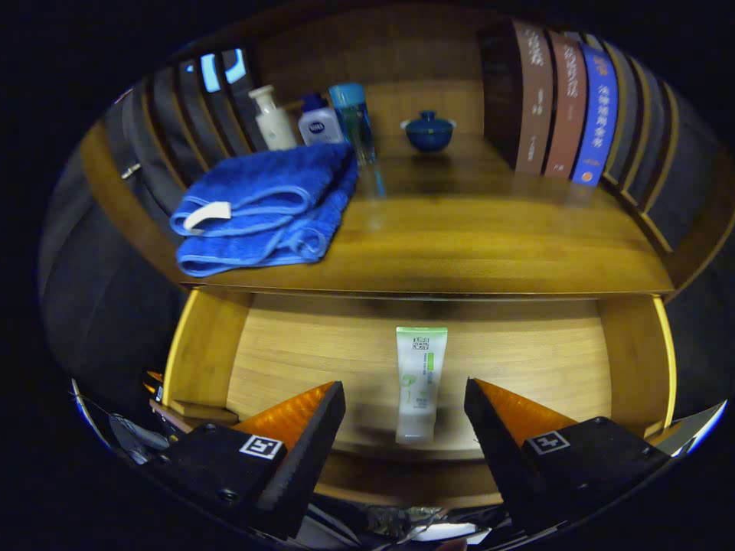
I'd like the distance from the camera to the spot at (523,260). Measure in centimeters. Just the number.

16.9

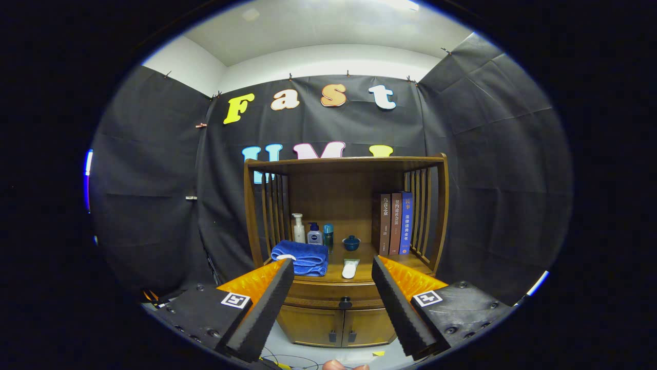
I'd like the distance from the camera to the white tube seen at (349,269). Measure in centimeters. Just the number.

46.9

